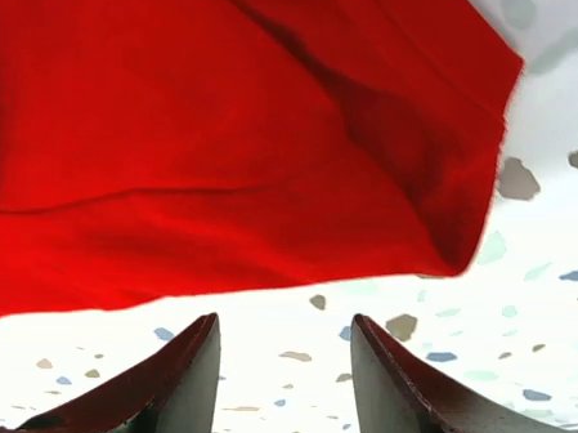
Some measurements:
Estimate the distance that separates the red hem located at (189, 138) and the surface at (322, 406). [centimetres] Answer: Approximately 22.9 centimeters
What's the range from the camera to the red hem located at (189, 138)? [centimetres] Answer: Approximately 15.9 centimeters
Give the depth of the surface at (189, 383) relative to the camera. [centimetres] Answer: Approximately 9.8 centimeters
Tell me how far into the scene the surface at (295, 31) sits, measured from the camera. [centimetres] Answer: Approximately 13.1 centimeters
